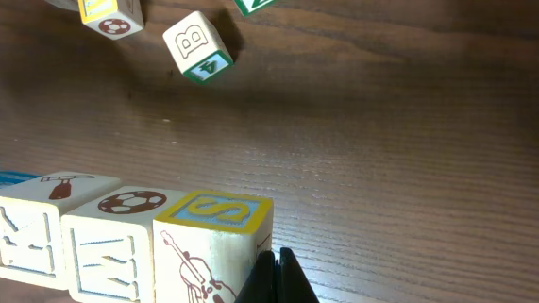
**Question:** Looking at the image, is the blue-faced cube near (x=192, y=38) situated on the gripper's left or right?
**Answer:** Hmm, left.

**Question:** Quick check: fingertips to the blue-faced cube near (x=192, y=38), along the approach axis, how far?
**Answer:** Still 13 cm.

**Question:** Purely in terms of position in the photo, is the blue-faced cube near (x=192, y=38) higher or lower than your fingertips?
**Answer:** The blue-faced cube near (x=192, y=38) is higher in the photo.

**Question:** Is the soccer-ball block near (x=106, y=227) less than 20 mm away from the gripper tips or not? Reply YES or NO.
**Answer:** NO

